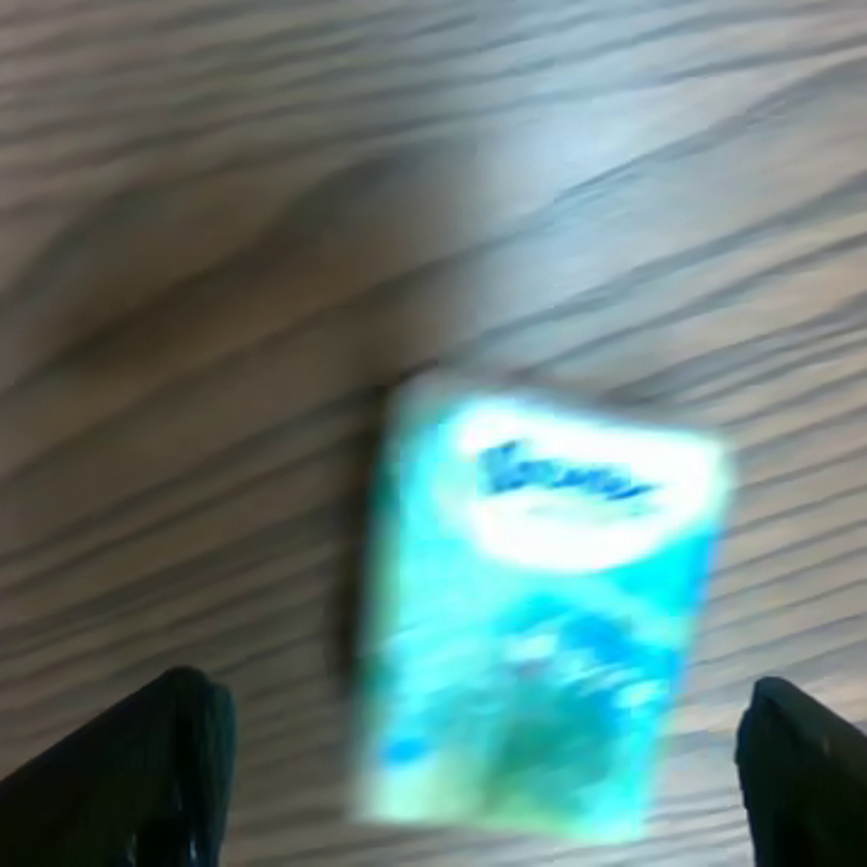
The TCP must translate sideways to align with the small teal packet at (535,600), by 1.0cm right.
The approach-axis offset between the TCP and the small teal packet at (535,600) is 2.8cm.
